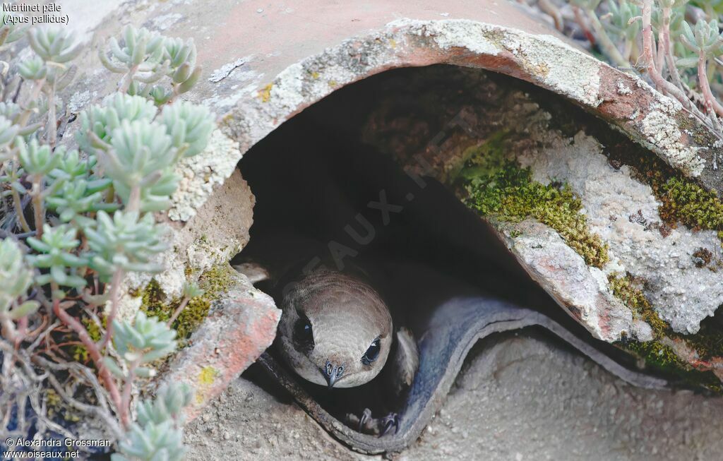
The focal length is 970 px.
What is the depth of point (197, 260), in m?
0.285
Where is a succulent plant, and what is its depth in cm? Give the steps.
Location: (142, 163)
Edge pixels: (127, 121), (157, 210)
Span in the image = sqrt((157 - 127)^2 + (210 - 121)^2) = 94 px
True span ≈ 2.3 cm
Distance = focal length * true span / span in the image = 970 * 2.3 / 94 = 23.7 cm
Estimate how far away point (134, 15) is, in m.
0.344
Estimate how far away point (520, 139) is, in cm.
32.8
